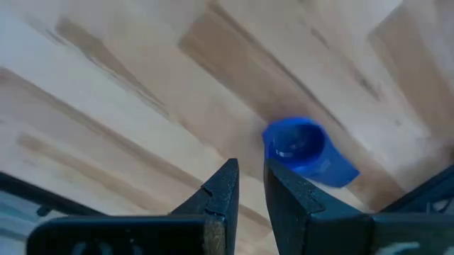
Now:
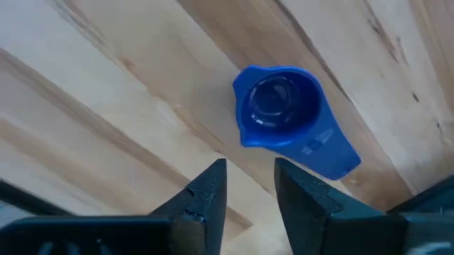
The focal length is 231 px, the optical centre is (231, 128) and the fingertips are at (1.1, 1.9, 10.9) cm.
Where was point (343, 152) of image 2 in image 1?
[345, 168]
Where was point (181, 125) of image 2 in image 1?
[222, 160]
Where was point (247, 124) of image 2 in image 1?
[273, 159]
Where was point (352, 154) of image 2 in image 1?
[352, 168]
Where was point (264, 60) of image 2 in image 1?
[283, 113]
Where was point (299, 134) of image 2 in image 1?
[311, 161]
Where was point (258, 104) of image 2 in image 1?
[279, 144]
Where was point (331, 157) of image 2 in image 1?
[336, 172]
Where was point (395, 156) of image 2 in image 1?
[387, 166]
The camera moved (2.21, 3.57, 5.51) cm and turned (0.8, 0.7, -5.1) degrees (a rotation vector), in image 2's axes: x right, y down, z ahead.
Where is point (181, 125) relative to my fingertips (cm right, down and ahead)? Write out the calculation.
Same point in image 1: (222, 160)
Lens distortion: small
Corrected for the turn = (222, 160) rotated by (-0.8, -0.7, 5.1) degrees = (216, 162)
Parallax in y = 162 - 125 = 37 px
Pixels from centre = 162 - 128 = 34 px
Depth = (focal length × move down - pixels from centre × move ahead) / parallax = (231 × 3.57 - 34 × 5.51) / 37 = (824.67 - 187.34) / 37 = 637.33 / 37 = 17.2 cm
Right of the camera = (x - centre x) × depth / focal length = (181 - 231) × 17.2 / 231 = -3.7 cm
Down from the camera = (y - centre y) × depth / focal length = (125 - 128) × 17.2 / 231 = -0.2 cm
From the fingertips = (right, down, depth) - fingertips = (-3.7, -0.2, 17.2) - (1.1, 1.9, 10.9) = (-4.8, -2.1, 6.3) cm
If I closed now, would that point be between the fingertips? no
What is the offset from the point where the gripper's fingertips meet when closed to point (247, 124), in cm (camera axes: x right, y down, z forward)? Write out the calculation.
Same point in image 1: (273, 159)
Lens distortion: small
Corrected for the turn = (273, 159) rotated by (-0.8, -0.7, 5.1) degrees = (267, 166)
Parallax in y = 166 - 124 = 42 px
Pixels from centre = 166 - 128 = 38 px
Depth = (focal length × move down - pixels from centre × move ahead) / parallax = (231 × 3.57 - 38 × 5.51) / 42 = (824.67 - 209.38) / 42 = 615.29 / 42 = 14.6 cm
Right of the camera = (x - centre x) × depth / focal length = (247 - 231) × 14.6 / 231 = 1.0 cm
Down from the camera = (y - centre y) × depth / focal length = (124 - 128) × 14.6 / 231 = -0.3 cm
From the fingertips = (right, down, depth) - fingertips = (1.0, -0.3, 14.6) - (1.1, 1.9, 10.9) = (-0.1, -2.2, 3.7) cm
If I closed now, would that point be between the fingertips? no
